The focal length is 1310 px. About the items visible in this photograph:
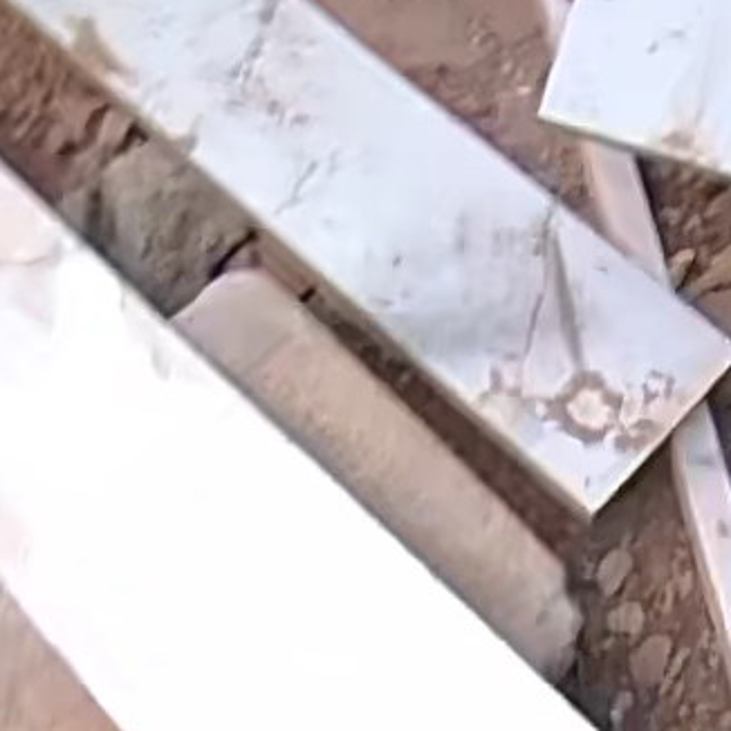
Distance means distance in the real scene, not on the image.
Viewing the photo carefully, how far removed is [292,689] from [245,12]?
300mm

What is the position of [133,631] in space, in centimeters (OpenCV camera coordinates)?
(-7.4, 8.4, 42.4)

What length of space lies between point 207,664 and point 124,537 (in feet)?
0.173

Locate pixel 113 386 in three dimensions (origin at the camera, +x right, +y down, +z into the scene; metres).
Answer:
(-0.088, 0.007, 0.459)

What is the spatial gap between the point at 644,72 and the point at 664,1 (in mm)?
29

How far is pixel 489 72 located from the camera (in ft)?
1.902

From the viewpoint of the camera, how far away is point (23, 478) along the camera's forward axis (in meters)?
0.454

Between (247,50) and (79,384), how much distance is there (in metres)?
0.174

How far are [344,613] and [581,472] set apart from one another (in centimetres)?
11.2

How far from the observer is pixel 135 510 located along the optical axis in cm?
44.1

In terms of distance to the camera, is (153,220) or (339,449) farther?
(153,220)

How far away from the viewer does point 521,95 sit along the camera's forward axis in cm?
57.7

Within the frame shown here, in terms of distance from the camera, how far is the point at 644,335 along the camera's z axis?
50.3 centimetres

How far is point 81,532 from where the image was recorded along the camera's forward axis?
0.442m

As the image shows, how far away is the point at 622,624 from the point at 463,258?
0.501ft

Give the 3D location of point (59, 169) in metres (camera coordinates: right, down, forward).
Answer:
(-0.134, -0.087, 0.576)

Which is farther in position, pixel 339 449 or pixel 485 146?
pixel 485 146

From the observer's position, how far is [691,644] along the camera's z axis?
0.491 metres

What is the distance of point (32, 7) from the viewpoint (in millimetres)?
553

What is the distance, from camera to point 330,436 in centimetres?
46.0
